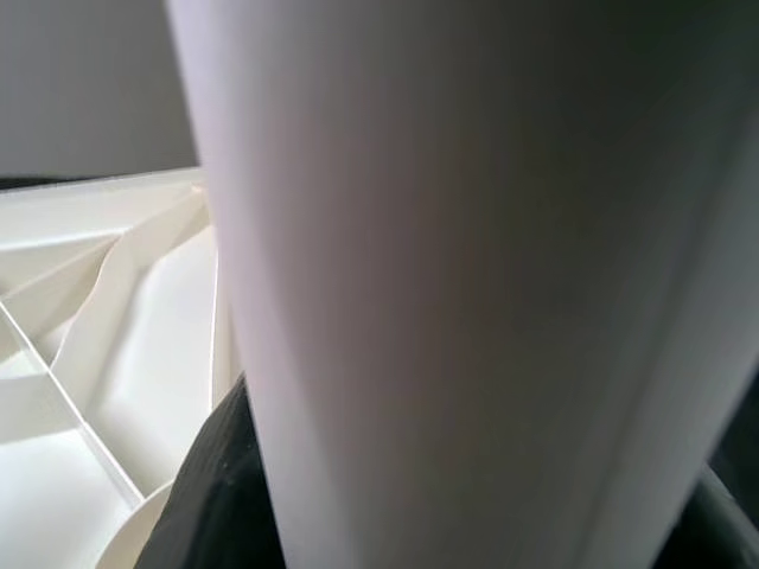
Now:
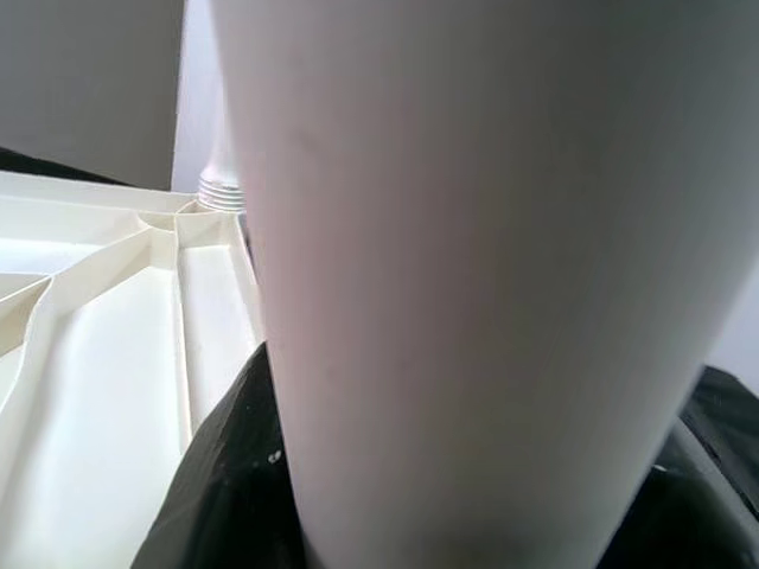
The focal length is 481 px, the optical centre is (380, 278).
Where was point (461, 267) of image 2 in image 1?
out of view
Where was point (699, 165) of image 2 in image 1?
out of view
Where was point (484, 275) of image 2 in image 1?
out of view
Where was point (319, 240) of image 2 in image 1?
out of view
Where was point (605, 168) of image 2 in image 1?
out of view
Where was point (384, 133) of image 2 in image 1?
out of view
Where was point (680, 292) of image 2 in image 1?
out of view
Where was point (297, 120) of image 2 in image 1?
out of view
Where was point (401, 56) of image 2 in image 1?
out of view
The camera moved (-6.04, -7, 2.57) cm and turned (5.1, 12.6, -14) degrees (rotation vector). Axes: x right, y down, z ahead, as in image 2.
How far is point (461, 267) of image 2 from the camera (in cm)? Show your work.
Match in image 1: out of view, so can't triangulate
Depth by eye ≈ 4.7 cm
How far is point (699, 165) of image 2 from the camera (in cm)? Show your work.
Match in image 1: out of view, so can't triangulate
Depth by eye ≈ 4.4 cm
